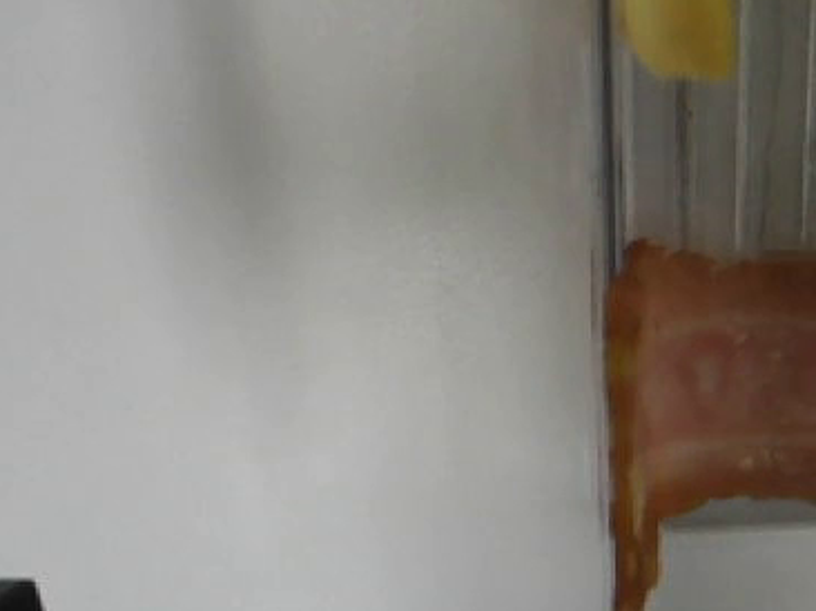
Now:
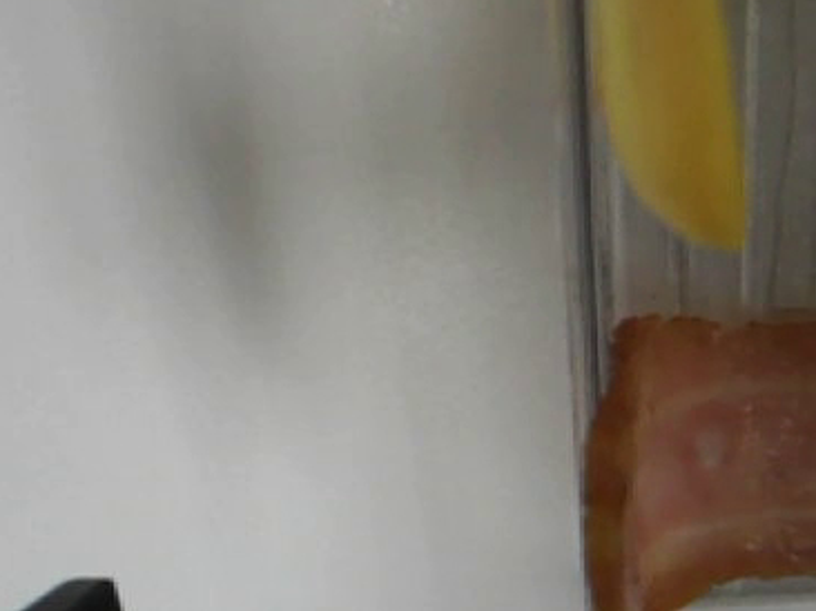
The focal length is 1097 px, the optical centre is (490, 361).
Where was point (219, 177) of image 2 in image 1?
[276, 128]
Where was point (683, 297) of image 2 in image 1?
[684, 237]
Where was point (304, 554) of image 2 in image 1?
[338, 483]
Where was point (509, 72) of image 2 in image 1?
[533, 36]
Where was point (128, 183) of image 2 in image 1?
[195, 133]
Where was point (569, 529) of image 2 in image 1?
[579, 459]
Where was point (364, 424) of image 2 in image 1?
[397, 359]
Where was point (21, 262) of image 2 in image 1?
[96, 204]
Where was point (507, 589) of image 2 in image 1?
[522, 518]
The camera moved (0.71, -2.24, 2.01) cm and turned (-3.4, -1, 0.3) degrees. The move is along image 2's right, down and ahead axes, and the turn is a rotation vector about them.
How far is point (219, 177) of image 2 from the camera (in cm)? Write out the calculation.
Same point in image 1: (276, 128)
Lens distortion: small
Corrected for the turn = (276, 128) rotated by (3.4, 1, -0.3) degrees = (291, 61)
Disparity in y = 61 - 177 = -116 px
Pixels from centre = 61 - 361 = -300 px
Depth = (focal length * move down - pixels from centre * move ahead) / disparity = (1097 * (-2.24) - (-300) * 2.01) / (-116) = (-2457.28 - (-603)) / (-116) = -1854.28 / (-116) = 16.0 cm
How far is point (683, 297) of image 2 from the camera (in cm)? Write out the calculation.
Same point in image 1: (684, 237)
Lens distortion: small
Corrected for the turn = (684, 237) rotated by (3.4, 1, -0.3) degrees = (705, 169)
Disparity in y = 169 - 297 = -128 px
Pixels from centre = 169 - 361 = -192 px
Depth = (focal length * move down - pixels from centre * move ahead) / disparity = (1097 * (-2.24) - (-192) * 2.01) / (-128) = (-2457.28 - (-385.92)) / (-128) = -2071.36 / (-128) = 16.2 cm
